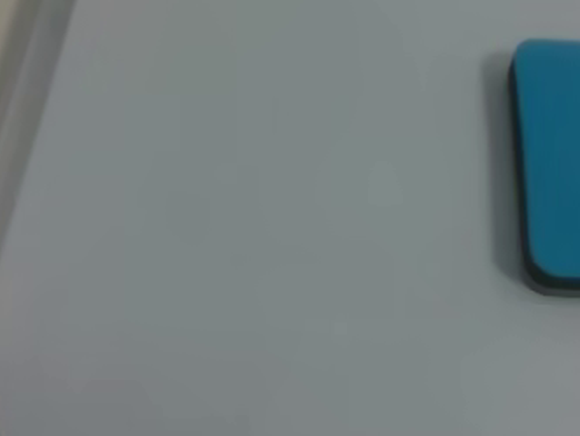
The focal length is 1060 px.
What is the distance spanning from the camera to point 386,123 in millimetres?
425

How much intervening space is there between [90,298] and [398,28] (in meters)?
0.172

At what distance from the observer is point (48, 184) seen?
410mm

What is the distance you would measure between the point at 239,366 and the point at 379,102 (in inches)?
5.01

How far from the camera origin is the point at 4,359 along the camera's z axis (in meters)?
0.368

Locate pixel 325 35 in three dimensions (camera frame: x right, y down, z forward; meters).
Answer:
(0.015, -0.077, 0.446)

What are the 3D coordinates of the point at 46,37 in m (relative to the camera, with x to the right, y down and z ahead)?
(-0.103, -0.077, 0.457)

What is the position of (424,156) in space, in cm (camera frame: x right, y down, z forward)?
(5.3, -2.4, 41.7)

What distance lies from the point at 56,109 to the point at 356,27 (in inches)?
5.02

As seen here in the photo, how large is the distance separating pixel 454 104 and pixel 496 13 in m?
0.051

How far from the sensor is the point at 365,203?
1.333ft

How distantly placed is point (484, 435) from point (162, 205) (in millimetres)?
146

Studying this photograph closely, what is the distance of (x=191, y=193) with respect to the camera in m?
0.408

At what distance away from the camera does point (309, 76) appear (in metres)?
0.436

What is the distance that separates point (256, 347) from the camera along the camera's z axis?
1.226 feet

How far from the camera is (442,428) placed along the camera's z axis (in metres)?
0.359

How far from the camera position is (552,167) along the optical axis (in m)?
0.393

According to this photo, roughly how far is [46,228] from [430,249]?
0.142 m
